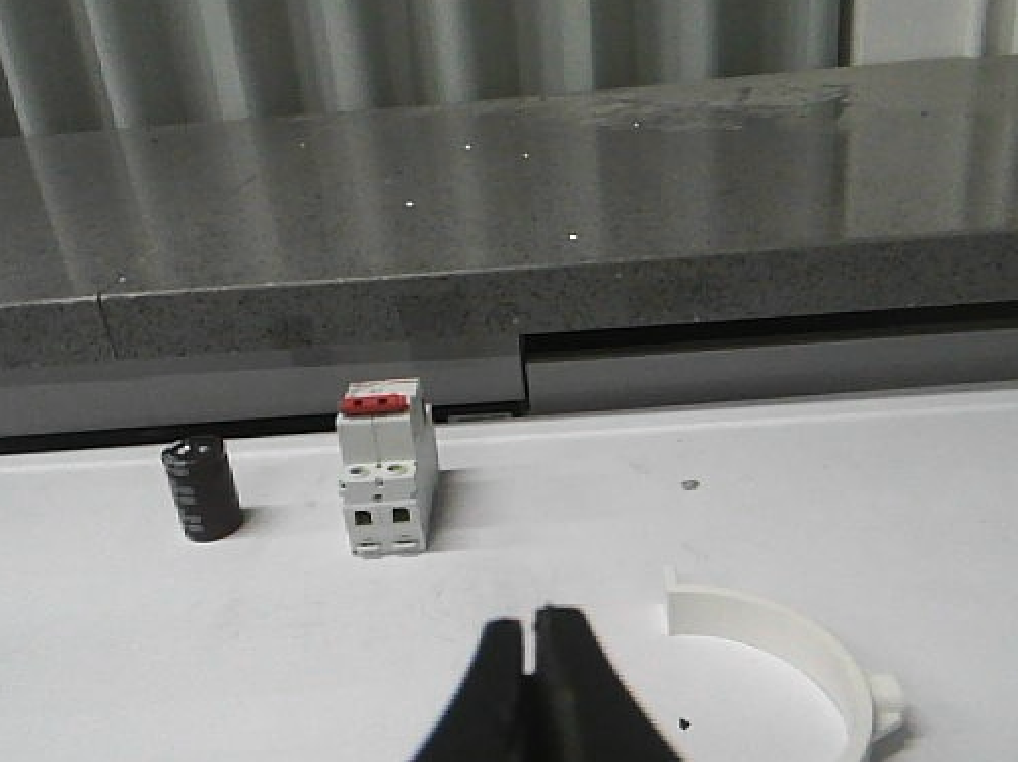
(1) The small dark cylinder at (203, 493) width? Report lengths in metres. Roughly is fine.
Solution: 0.03 metres
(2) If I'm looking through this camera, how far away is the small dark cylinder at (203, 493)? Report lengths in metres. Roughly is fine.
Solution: 0.49 metres
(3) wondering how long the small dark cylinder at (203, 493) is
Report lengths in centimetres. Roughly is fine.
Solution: 5 centimetres
